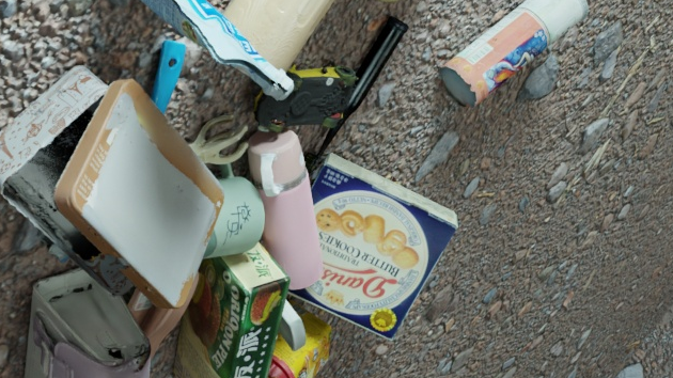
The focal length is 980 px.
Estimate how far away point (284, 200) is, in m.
1.08
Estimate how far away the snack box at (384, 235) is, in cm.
121.9
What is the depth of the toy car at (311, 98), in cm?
108.3
